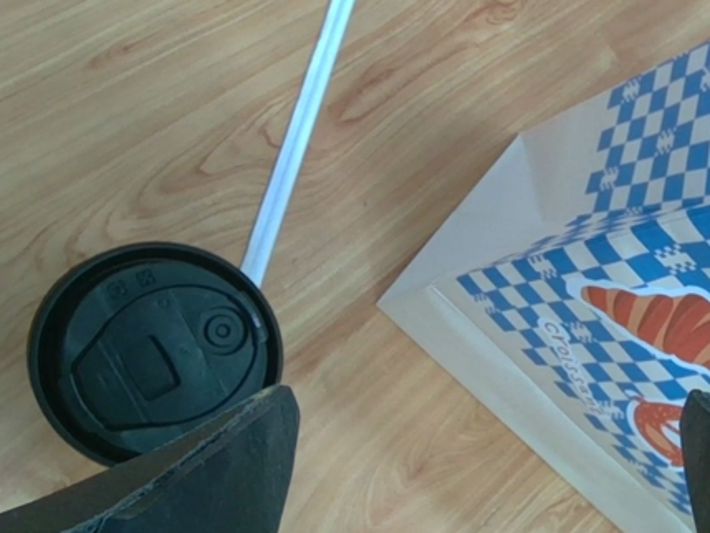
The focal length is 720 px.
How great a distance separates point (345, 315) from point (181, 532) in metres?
0.311

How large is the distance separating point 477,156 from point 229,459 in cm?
36.1

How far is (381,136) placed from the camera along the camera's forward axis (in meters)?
0.430

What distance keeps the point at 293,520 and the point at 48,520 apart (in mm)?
317

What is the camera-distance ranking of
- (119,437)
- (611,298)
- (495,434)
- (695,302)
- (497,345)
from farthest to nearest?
(495,434), (497,345), (119,437), (611,298), (695,302)

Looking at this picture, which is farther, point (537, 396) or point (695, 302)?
point (537, 396)

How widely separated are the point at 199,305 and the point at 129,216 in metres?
0.118

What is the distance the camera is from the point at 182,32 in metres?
0.402

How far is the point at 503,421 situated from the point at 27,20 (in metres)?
0.322

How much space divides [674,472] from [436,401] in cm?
14.9

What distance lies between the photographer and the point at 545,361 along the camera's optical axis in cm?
31.7

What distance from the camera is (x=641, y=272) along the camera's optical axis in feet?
0.737

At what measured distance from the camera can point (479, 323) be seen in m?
0.342

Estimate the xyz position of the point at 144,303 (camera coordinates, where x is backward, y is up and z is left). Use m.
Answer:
(-0.276, -0.014, 0.074)

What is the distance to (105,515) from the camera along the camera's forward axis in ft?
0.285

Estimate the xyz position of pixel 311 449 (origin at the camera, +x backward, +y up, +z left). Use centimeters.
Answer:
(-39.3, -10.0, 2.2)

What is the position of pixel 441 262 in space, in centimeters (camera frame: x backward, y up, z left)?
(-38.0, 0.2, -4.7)

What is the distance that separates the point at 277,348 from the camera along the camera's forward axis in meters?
0.299

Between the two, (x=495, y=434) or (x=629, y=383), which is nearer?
(x=629, y=383)

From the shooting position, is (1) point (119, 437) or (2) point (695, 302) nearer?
(2) point (695, 302)

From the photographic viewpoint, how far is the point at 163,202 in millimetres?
388

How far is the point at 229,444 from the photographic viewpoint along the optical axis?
0.381ft

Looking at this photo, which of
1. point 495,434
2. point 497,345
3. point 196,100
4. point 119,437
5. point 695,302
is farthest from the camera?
point 495,434
